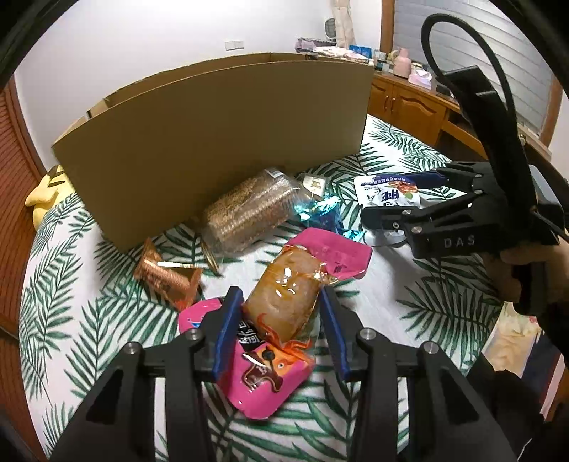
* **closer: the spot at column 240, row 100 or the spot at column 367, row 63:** spot at column 240, row 100
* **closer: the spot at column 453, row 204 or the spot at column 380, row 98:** spot at column 453, row 204
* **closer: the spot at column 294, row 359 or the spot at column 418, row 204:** spot at column 294, row 359
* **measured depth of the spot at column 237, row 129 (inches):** 6
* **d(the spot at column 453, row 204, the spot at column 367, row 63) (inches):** 72
